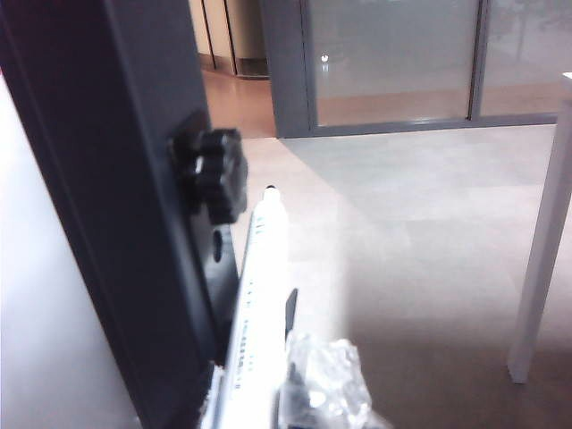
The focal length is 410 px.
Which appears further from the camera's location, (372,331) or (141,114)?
(372,331)

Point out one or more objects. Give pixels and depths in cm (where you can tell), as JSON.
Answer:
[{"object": "black knob", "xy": [215, 174], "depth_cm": 9.0}, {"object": "white marker pen", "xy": [261, 286]}, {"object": "white leg", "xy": [541, 251], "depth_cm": 94.7}]

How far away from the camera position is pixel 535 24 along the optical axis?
246.1 centimetres

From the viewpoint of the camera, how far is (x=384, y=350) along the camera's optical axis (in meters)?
1.20

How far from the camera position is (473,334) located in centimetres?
123.3

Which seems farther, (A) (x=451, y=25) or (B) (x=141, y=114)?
(A) (x=451, y=25)

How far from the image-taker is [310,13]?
102.18 inches

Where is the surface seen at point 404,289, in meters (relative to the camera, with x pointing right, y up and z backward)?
(0.396, -0.266, -1.424)

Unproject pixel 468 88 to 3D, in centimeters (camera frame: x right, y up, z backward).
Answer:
(117.0, 81.9, -269.0)

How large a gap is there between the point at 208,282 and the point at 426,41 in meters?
2.86

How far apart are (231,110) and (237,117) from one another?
0.478 ft

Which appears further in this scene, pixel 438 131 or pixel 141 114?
pixel 438 131

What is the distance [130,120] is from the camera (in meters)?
0.08

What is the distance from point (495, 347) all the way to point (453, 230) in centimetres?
62.1

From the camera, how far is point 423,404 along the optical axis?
1.06m

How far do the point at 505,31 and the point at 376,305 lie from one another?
209.6 centimetres

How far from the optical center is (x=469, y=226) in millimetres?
1731

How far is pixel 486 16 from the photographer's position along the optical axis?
8.137 ft
